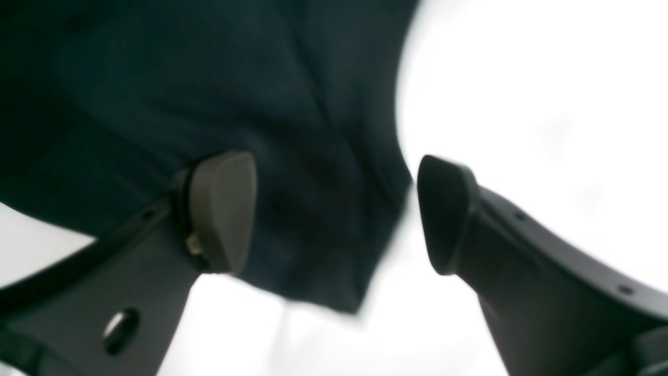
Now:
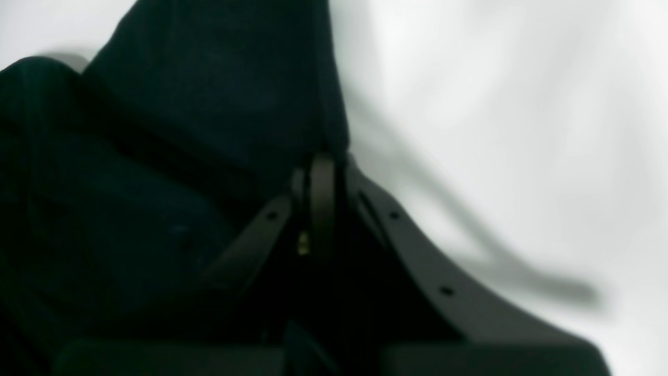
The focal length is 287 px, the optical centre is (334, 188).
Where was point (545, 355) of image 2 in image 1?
on the gripper
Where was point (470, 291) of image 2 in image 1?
on the gripper
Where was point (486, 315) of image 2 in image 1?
on the gripper
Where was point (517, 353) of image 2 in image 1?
on the gripper
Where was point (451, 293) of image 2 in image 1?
on the gripper
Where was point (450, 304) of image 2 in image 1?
on the gripper
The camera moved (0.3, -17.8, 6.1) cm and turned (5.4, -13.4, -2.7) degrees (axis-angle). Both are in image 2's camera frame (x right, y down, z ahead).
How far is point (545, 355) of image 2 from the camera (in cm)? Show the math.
In image 1: it moves with the camera, so can't triangulate
Depth by eye ≈ 3.8 cm
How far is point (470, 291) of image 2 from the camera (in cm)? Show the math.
In image 1: it moves with the camera, so can't triangulate
Depth by eye ≈ 5.8 cm
